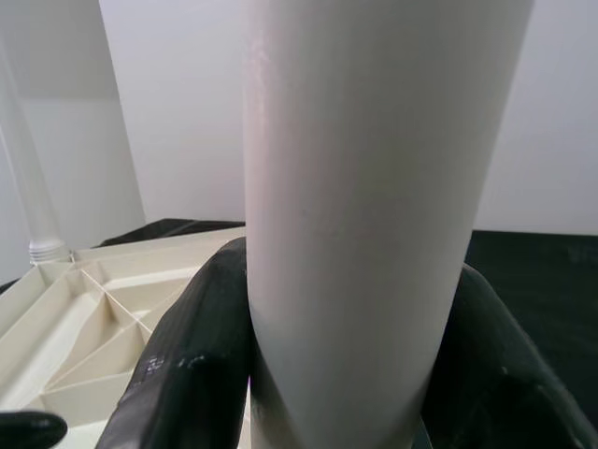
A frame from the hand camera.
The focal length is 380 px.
[INFO] the point at column 45, row 189 observed depth: 0.470 m.
[INFO] the point at column 45, row 189 to the point at column 370, row 331 dist: 0.531 m.
[INFO] depth of the point at column 129, row 390: 0.057 m.
[INFO] sensor-to-point at column 370, row 331 distance: 0.055 m.
